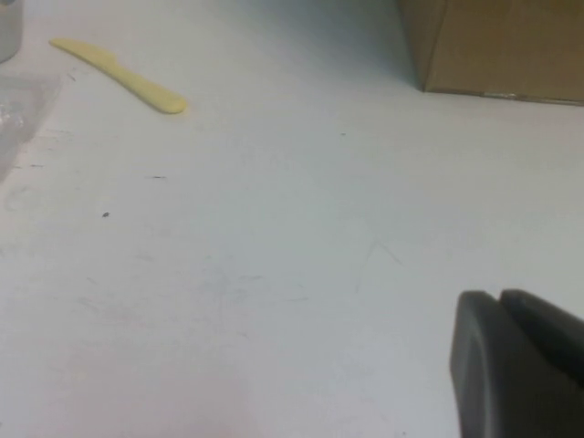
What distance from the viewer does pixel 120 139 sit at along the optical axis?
1.303 feet

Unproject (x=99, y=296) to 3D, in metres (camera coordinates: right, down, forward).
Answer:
(-0.095, 0.036, 0.284)

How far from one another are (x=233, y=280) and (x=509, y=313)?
0.209 m

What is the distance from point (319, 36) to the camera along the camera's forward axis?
55.6 centimetres

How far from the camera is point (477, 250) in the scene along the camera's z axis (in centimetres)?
32.6

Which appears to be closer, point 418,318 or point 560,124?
point 418,318

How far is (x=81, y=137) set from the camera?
39.5 cm

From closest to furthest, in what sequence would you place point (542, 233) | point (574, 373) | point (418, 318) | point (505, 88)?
point (574, 373) < point (418, 318) < point (542, 233) < point (505, 88)

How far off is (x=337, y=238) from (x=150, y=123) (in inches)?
7.09

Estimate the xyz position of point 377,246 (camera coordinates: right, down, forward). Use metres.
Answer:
(0.055, 0.013, 0.324)

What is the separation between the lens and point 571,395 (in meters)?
0.073

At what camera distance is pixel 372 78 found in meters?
0.491

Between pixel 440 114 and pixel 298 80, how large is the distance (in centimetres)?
12.4

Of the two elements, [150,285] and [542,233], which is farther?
[542,233]

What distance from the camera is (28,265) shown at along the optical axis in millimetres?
297

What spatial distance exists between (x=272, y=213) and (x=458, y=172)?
0.139 meters

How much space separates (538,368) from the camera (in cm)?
8.1

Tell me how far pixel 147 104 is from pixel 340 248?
0.700 feet

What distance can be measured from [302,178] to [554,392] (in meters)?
0.305

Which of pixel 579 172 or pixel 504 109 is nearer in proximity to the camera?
pixel 579 172

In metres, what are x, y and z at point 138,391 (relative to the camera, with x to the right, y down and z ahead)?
(-0.064, 0.073, 0.244)

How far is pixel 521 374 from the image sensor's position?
79 millimetres

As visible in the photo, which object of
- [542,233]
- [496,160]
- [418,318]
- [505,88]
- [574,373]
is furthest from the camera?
[505,88]
